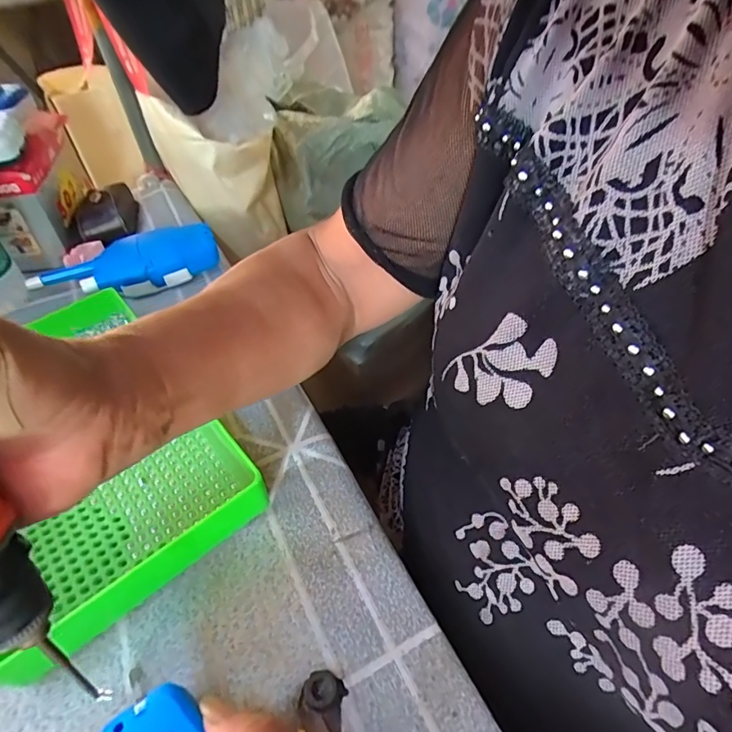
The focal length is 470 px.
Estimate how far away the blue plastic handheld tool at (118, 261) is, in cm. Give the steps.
Edge pixels: (29, 290), (216, 242)
Physical size across the line of sight ≈ 17.5 cm
Apparent size = √((216 - 29)² + (290 - 242)²) = 193 px
Distance = focal length × physical size / apparent size = 470 × 17.5 / 193 = 42.6 cm
